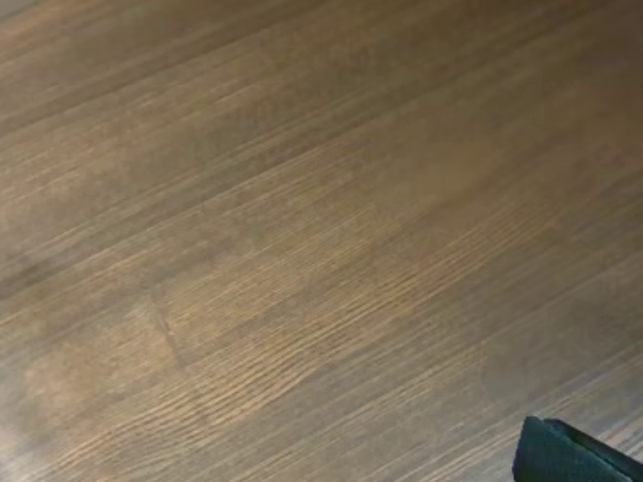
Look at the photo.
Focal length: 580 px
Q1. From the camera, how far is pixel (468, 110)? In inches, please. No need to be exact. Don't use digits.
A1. Seventeen inches.

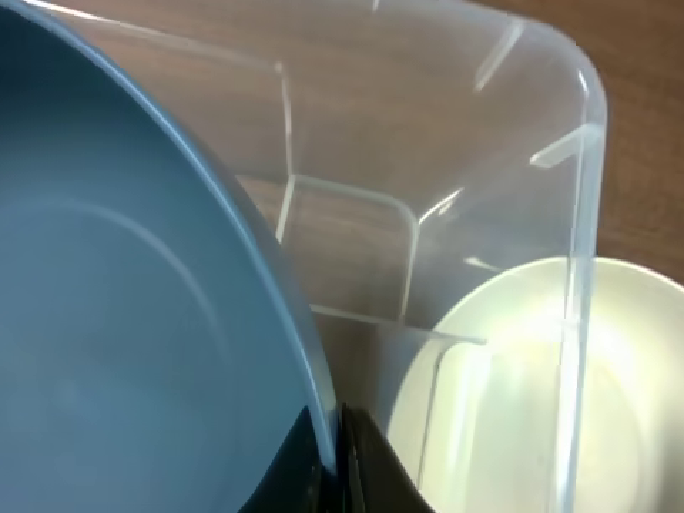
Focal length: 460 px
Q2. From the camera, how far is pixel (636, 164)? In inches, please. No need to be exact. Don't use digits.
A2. Twelve inches.

